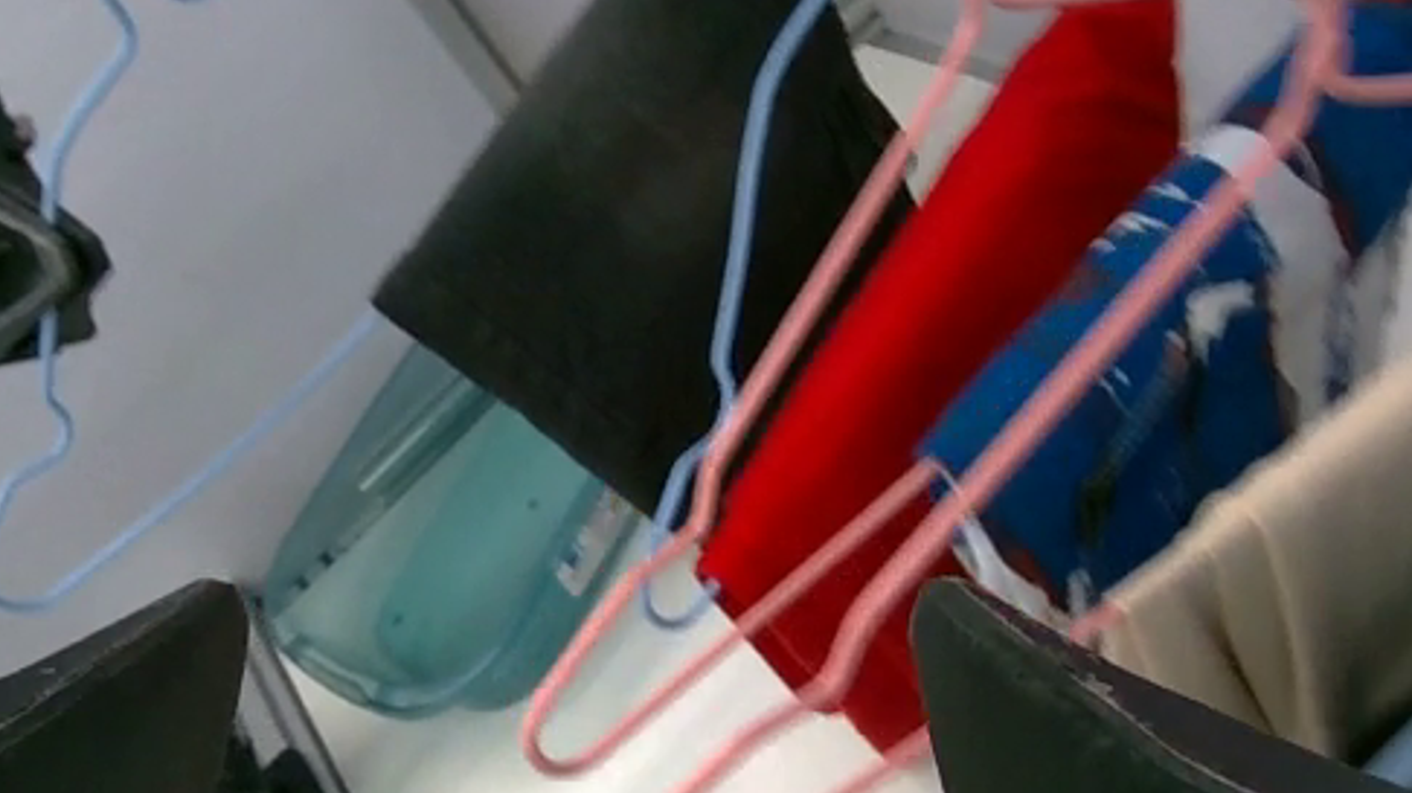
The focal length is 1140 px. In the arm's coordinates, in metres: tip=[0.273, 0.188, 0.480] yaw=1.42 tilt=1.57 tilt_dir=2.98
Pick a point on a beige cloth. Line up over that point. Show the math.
Beige cloth: at (1355, 570)
Going straight down, the gripper lands: below the picture
Offset right in the picture ≈ 0.125 m
Offset up in the picture ≈ 0.087 m
Picture right, in the arm's axes = (cos(yaw), sin(yaw)) = (cos(1.42), sin(1.42)) = (0.150, 0.989)
Picture up, in the arm's axes = (-sin(yaw), cos(yaw)) = (-0.989, 0.150)
Move = offset right × picture right + offset up × picture up = 0.125 × (0.150, 0.989) + 0.087 × (-0.989, 0.150) = (-0.067, 0.137) m
Target = tip + move = (0.273, 0.188) + (-0.067, 0.137) = (0.206, 0.325) m
Distance to move = √((-0.067)² + 0.137²) = 0.153 m
Lined up before moving (within 0.02 m)? 0.153 ≥ 0.02, so no
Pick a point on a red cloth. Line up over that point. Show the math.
Red cloth: at (1079, 126)
Going straight down, the gripper lands: below the picture
Offset right in the picture ≈ 0.108 m
Offset up in the picture ≈ 0.285 m
Picture right, in the arm's axes = (cos(yaw), sin(yaw)) = (cos(1.42), sin(1.42)) = (0.150, 0.989)
Picture up, in the arm's axes = (-sin(yaw), cos(yaw)) = (-0.989, 0.150)
Move = offset right × picture right + offset up × picture up = 0.108 × (0.150, 0.989) + 0.285 × (-0.989, 0.150) = (-0.266, 0.150) m
Target = tip + move = (0.273, 0.188) + (-0.266, 0.150) = (0.007, 0.338) m
Distance to move = √((-0.266)² + 0.150²) = 0.305 m
Lined up before moving (within 0.02 m)? 0.305 ≥ 0.02, so no
